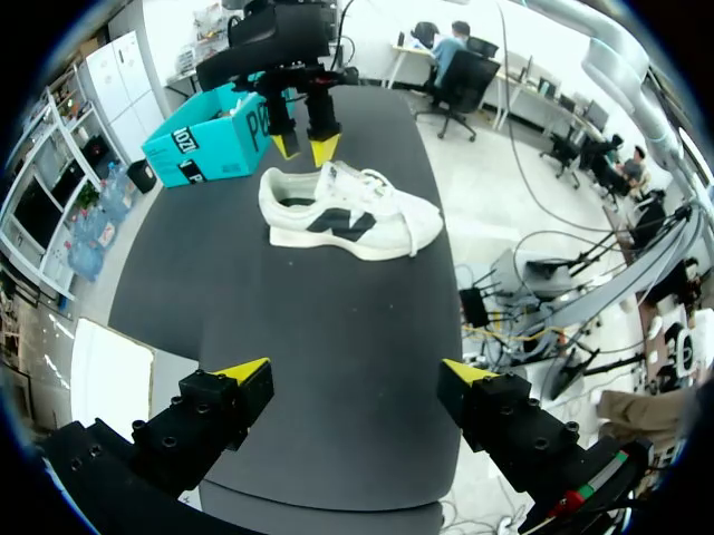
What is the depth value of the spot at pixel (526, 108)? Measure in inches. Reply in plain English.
Close to 84.4 inches.
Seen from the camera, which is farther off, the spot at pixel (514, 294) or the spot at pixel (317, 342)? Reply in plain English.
It would be the spot at pixel (514, 294).
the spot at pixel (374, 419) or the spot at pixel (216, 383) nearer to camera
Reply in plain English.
It looks like the spot at pixel (216, 383) is nearer.
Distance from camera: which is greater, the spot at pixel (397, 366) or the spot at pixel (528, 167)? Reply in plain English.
Looks like the spot at pixel (528, 167).
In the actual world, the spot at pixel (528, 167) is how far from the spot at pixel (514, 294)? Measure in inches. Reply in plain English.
Straight line: 75.8 inches.
